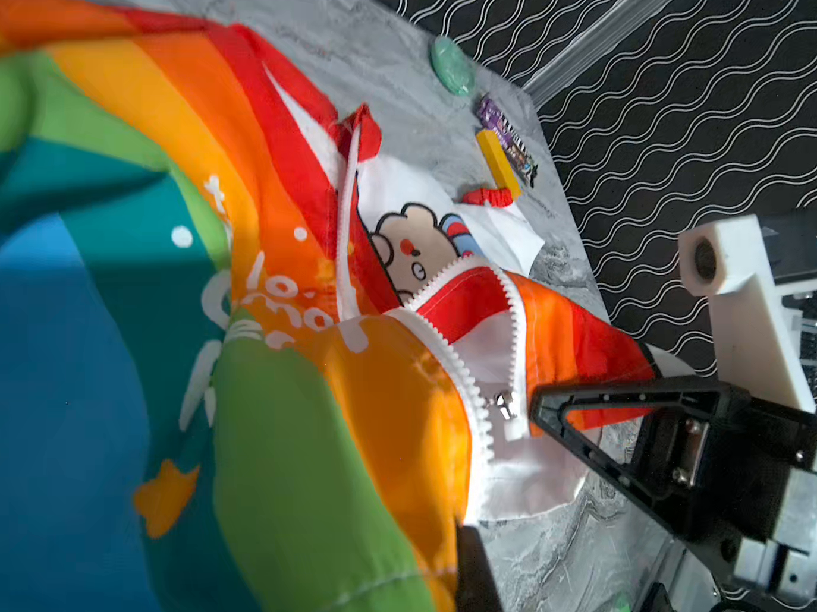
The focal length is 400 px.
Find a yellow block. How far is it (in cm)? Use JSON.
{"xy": [487, 139], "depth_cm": 52.6}
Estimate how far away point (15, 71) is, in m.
0.149
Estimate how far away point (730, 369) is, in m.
0.203
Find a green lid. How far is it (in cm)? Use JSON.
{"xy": [451, 65], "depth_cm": 50.4}
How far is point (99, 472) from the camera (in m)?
0.131
